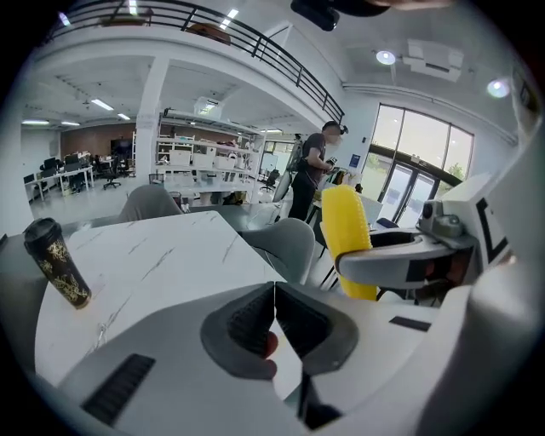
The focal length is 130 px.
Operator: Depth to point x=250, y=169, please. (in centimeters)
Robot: 265.9 cm
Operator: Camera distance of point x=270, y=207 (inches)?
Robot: 122.3 in
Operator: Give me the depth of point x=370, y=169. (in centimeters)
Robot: 353.4 cm
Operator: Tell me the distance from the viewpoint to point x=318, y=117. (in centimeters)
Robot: 277.6 cm
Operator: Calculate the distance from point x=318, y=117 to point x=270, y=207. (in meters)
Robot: 2.700 m
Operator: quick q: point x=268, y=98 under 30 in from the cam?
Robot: no
